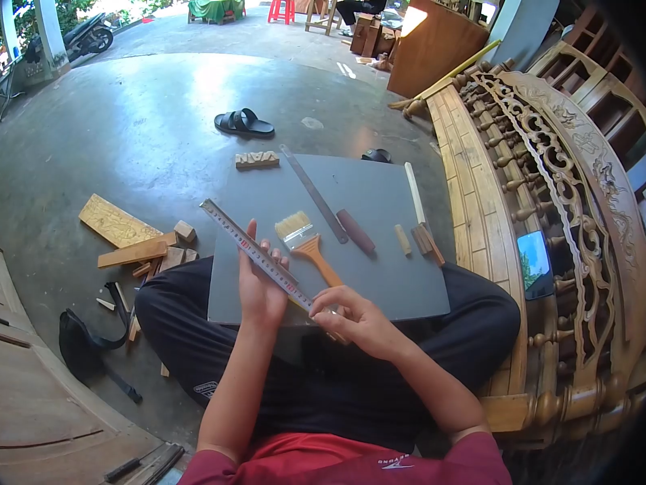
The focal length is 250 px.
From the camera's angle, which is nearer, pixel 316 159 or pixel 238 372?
pixel 238 372

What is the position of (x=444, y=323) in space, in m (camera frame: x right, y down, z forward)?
(0.248, 0.162, 0.442)

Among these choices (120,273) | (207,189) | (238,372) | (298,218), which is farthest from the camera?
(207,189)

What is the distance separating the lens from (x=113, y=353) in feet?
1.463

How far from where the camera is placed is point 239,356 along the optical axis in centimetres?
32.5

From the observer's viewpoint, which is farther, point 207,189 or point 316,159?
point 207,189

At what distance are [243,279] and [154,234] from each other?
0.456 m

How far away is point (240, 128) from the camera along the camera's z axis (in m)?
0.880

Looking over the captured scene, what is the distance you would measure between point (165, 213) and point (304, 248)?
1.706 ft

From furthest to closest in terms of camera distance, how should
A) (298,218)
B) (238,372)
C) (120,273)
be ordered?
1. (120,273)
2. (298,218)
3. (238,372)

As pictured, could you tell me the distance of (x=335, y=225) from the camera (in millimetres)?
491

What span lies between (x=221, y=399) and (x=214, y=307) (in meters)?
0.153

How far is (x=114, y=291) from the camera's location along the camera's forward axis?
0.505 m

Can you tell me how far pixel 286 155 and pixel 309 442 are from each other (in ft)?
1.942

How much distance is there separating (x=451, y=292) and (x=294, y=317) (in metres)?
0.330

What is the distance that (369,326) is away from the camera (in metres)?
0.315

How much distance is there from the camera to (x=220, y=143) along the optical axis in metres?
0.863

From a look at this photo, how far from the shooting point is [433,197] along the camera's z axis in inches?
38.01

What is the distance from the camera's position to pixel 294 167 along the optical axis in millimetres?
549

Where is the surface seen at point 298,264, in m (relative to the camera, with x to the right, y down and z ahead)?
(-0.043, 0.038, 0.432)

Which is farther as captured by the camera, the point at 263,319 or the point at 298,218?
the point at 298,218

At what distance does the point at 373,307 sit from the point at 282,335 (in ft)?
1.026

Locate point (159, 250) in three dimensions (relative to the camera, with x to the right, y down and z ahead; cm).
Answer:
(-43.8, 2.1, 56.4)
